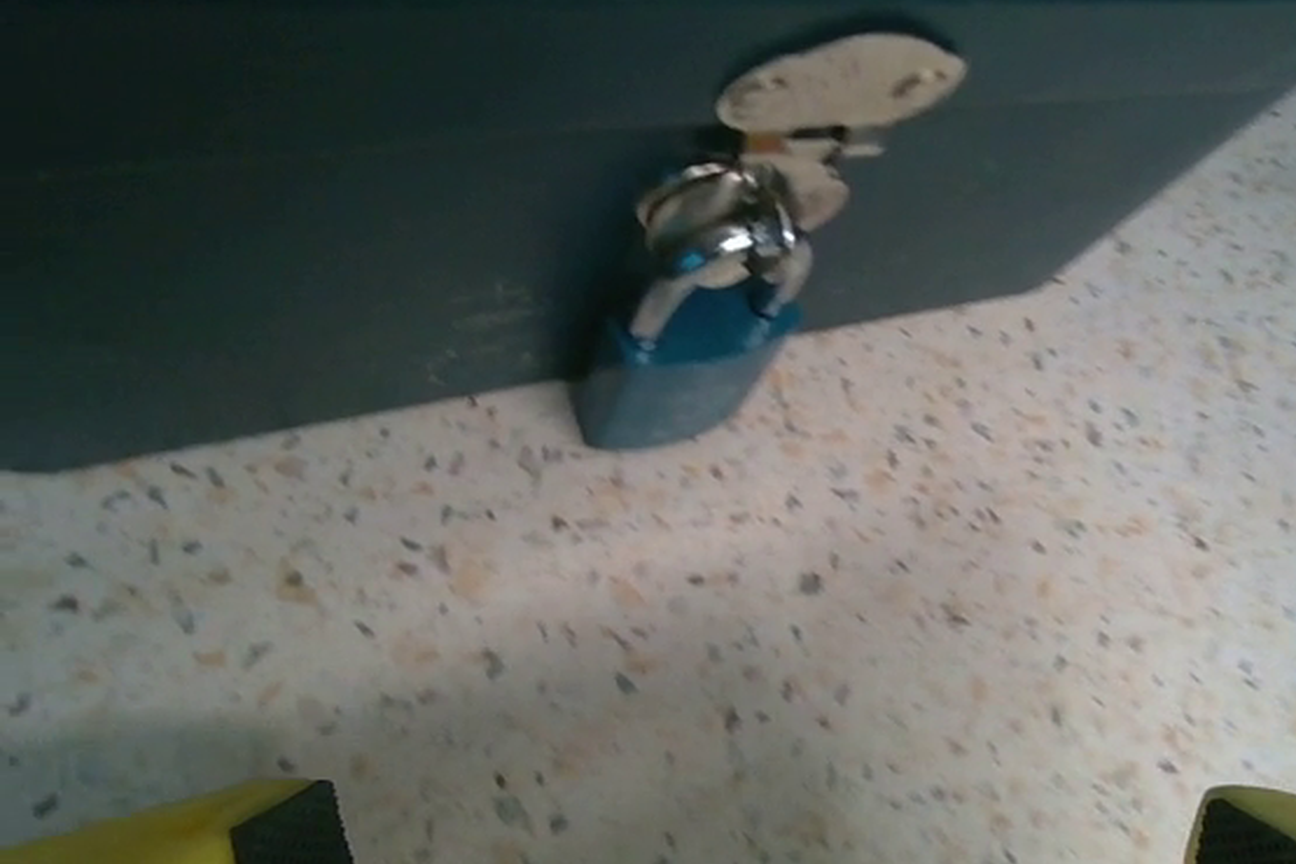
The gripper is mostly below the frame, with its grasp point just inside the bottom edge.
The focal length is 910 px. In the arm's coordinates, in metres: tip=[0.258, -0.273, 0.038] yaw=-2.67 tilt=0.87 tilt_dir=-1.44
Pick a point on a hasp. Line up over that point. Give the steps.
Hasp: at (839, 85)
Spot straight below the gripper: (683, 828)
Gap right in the image ≈ -0.008 m, ignoring height (the point only appears right of the landing spot because of the viewpoint)
Gap up in the image ≈ 0.058 m
Image right, in the arm's axes = (cos(yaw), sin(yaw)) = (cos(-2.67), sin(-2.67)) = (-0.891, -0.454)
Image up, in the arm's axes = (-sin(yaw), cos(yaw)) = (0.454, -0.891)
Move = gap right * image right + gap up * image up = -0.008 * (-0.891, -0.454) + 0.058 * (0.454, -0.891) = (0.033, -0.048) m
Goal = tip + move = (0.258, -0.273) + (0.033, -0.048) = (0.291, -0.321) m
Length of the move = sqrt(0.033^2 + (-0.048)^2) = 0.058 m
Lined up to begin with (within 0.02 m)? 0.058 >= 0.02, so no
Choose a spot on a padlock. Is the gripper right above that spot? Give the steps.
Padlock: at (680, 370)
Spot straight below the gripper: (683, 828)
Gap right in the image ≈ -0.010 m
Gap up in the image ≈ 0.051 m
Image right, in the arm's axes = (cos(yaw), sin(yaw)) = (cos(-2.67), sin(-2.67)) = (-0.891, -0.454)
Image up, in the arm's axes = (-sin(yaw), cos(yaw)) = (0.454, -0.891)
Move = gap right * image right + gap up * image up = -0.010 * (-0.891, -0.454) + 0.051 * (0.454, -0.891) = (0.032, -0.041) m
Goal = tip + move = (0.258, -0.273) + (0.032, -0.041) = (0.290, -0.314) m
Length of the move = sqrt(0.032^2 + (-0.041)^2) = 0.052 m
Lined up (within 0.02 m)? 0.052 >= 0.02, so no
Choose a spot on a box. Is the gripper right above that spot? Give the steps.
Box: at (353, 199)
Spot straight below the gripper: (683, 828)
Gap right in the image ≈ -0.045 m
Gap up in the image ≈ 0.049 m
Image right, in the arm's axes = (cos(yaw), sin(yaw)) = (cos(-2.67), sin(-2.67)) = (-0.891, -0.454)
Image up, in the arm's axes = (-sin(yaw), cos(yaw)) = (0.454, -0.891)
Move = gap right * image right + gap up * image up = -0.045 * (-0.891, -0.454) + 0.049 * (0.454, -0.891) = (0.062, -0.023) m
Goal = tip + move = (0.258, -0.273) + (0.062, -0.023) = (0.320, -0.296) m
Length of the move = sqrt(0.062^2 + (-0.023)^2) = 0.066 m
Lined up (within 0.02 m)? 0.066 >= 0.02, so no
